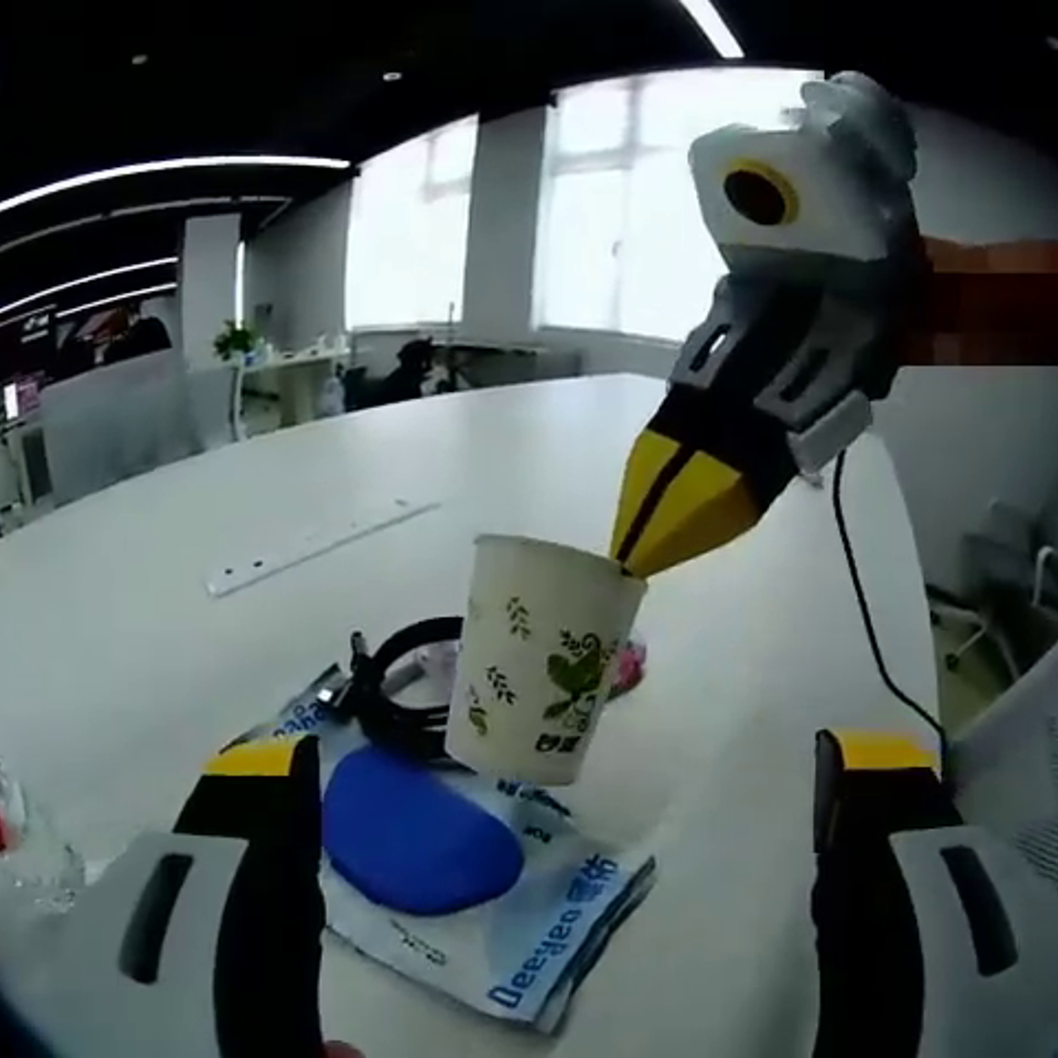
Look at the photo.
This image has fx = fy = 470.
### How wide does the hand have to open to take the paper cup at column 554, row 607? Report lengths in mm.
51 mm wide.

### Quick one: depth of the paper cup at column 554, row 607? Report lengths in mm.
Estimated at 146 mm.

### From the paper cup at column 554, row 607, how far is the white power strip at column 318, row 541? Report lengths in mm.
Just about 398 mm.

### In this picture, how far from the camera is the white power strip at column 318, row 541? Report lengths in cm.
Roughly 45 cm from the viewpoint.

